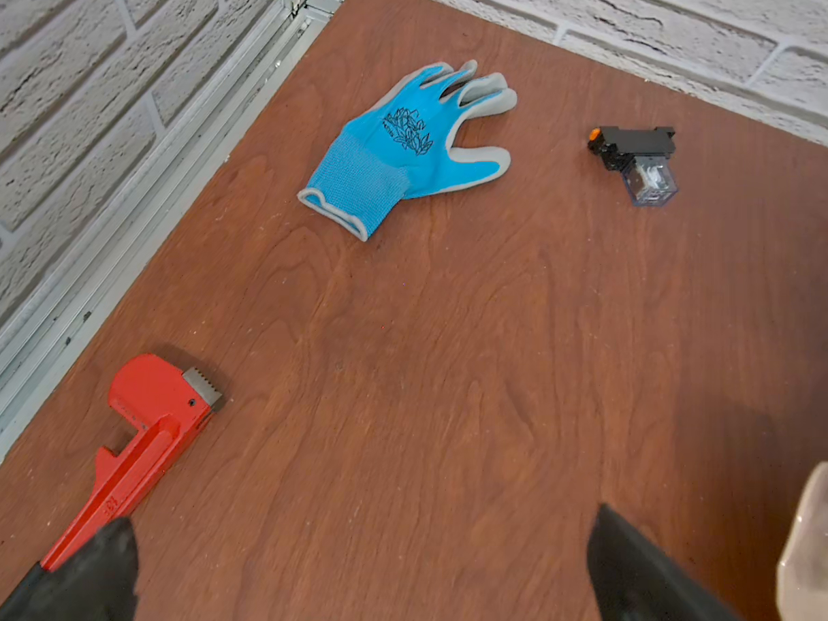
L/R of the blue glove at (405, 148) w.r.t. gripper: right
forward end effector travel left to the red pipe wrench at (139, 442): 5.0 inches
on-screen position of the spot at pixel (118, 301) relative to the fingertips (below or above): above
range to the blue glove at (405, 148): 15.3 inches
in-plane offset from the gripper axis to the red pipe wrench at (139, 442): left 5.0 inches / down 4.4 inches
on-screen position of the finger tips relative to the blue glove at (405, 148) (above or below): below
